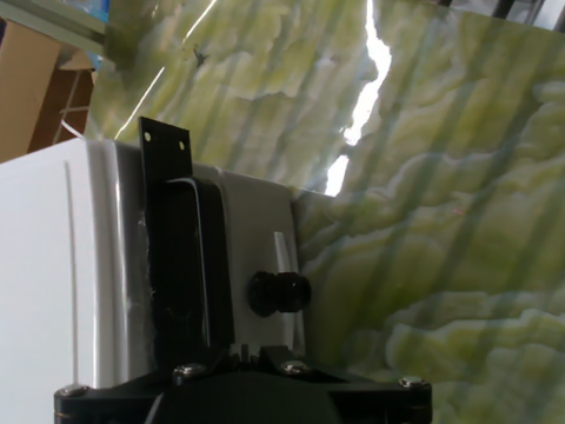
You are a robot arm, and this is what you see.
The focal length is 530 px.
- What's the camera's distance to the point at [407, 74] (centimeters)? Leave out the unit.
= 38.7
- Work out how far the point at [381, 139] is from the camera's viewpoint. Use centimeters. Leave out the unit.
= 39.2
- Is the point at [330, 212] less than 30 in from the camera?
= yes
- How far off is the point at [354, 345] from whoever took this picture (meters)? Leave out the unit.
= 0.389
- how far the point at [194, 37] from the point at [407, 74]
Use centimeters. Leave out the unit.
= 21.1
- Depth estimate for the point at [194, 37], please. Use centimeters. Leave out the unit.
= 49.2
